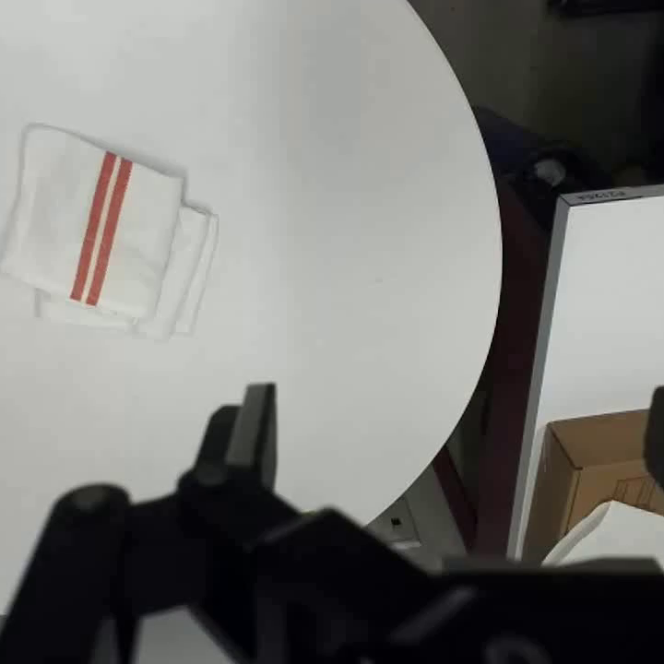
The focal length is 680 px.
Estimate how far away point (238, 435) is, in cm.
13.1
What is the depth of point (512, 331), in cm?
90.8
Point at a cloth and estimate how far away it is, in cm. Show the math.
Pixel: (99, 204)
Endpoints: (17, 204), (172, 244)
Apparent span = √((172 − 17)² + (244 − 204)²) = 160 px
Physical span ≈ 13.6 cm
Distance from the camera = focal length × physical span ÷ apparent span = 680 × 13.6 ÷ 160 = 57.8 cm
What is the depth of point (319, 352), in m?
0.736
